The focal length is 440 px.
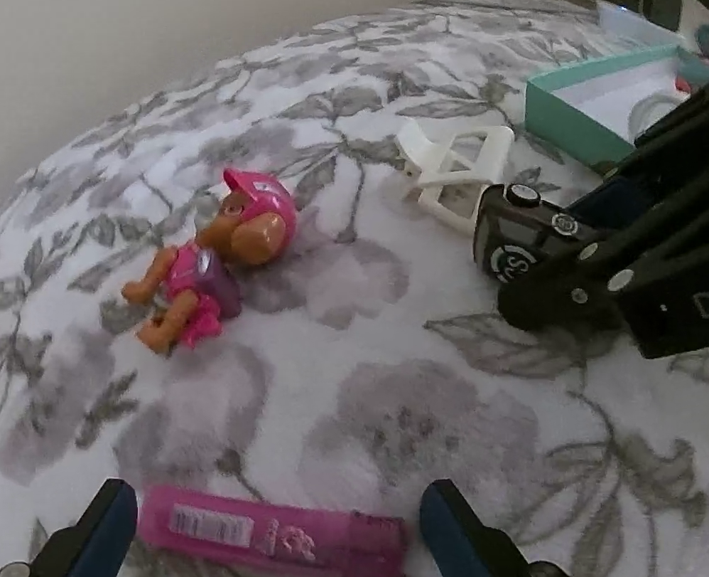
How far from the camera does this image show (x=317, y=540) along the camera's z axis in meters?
0.10

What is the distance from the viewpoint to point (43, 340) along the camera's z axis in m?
0.17

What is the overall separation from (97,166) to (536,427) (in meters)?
0.32

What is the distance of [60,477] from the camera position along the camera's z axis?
126 mm

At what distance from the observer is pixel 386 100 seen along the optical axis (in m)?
0.26

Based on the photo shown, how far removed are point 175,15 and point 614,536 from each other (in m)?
0.49

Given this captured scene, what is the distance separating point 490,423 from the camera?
128 millimetres

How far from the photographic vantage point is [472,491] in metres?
0.12

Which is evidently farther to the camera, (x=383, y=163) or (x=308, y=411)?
(x=383, y=163)

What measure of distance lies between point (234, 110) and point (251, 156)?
7.7cm

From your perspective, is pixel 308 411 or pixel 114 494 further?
pixel 308 411

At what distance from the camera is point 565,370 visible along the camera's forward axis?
0.14 m

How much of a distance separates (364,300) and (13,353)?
0.18 m

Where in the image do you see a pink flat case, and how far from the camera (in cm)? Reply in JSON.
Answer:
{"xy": [270, 535], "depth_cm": 10.1}

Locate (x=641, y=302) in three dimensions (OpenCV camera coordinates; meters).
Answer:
(0.057, 0.000, 0.072)

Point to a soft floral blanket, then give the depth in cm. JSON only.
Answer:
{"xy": [349, 379], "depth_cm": 14.3}

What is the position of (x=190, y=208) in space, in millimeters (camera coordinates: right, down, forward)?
(-83, -44, 214)

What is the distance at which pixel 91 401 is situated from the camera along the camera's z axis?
0.484 feet
